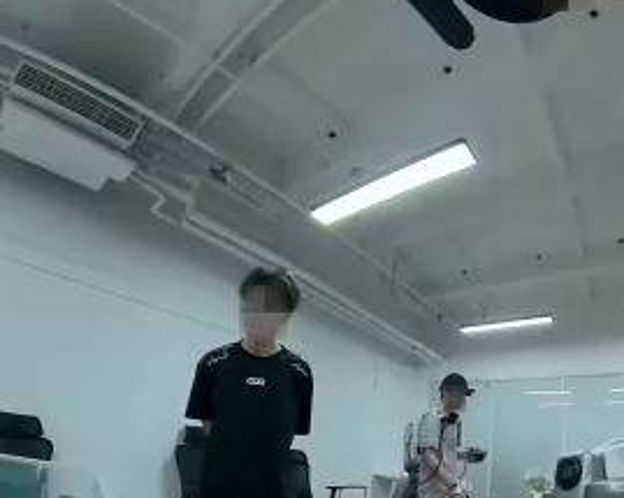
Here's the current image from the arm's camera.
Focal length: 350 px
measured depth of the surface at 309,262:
417 centimeters
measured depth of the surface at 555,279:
432 centimeters
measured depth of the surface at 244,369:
123 centimeters
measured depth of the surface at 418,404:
556 centimeters
